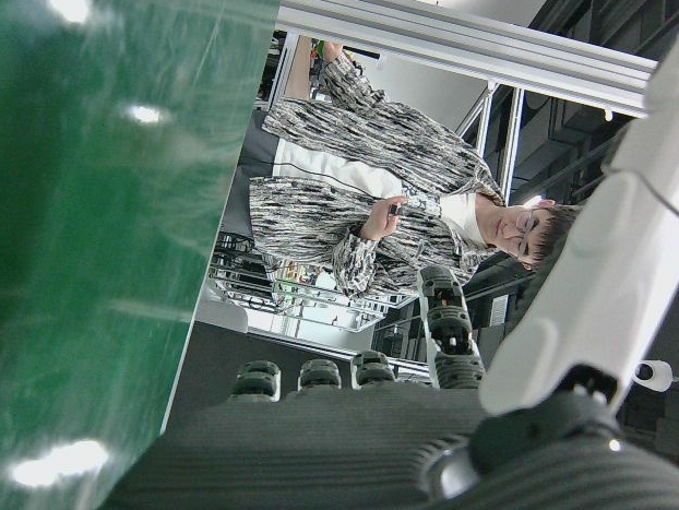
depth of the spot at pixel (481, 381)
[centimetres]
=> About 8.1 cm
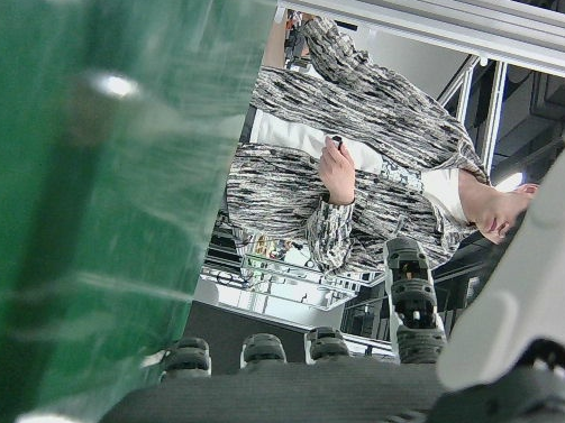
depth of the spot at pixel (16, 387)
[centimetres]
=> About 10.0 cm
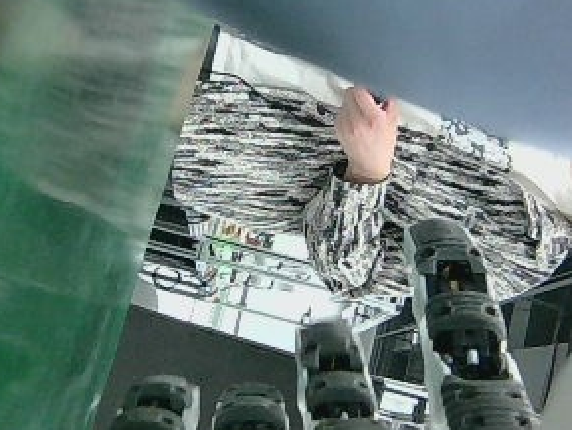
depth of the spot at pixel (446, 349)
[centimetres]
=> About 20.7 cm
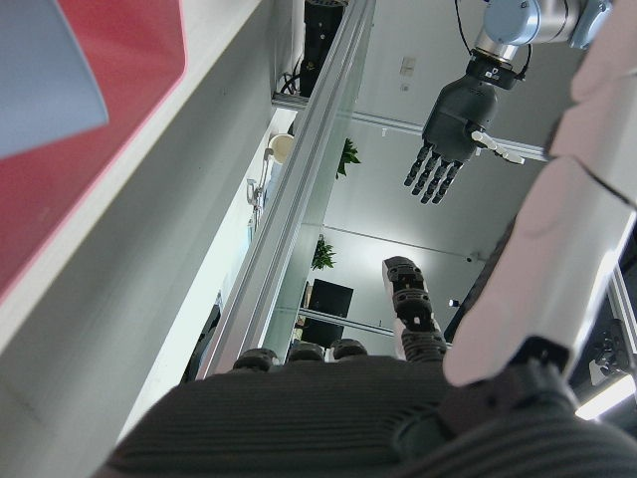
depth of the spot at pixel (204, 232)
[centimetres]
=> About 80.6 cm
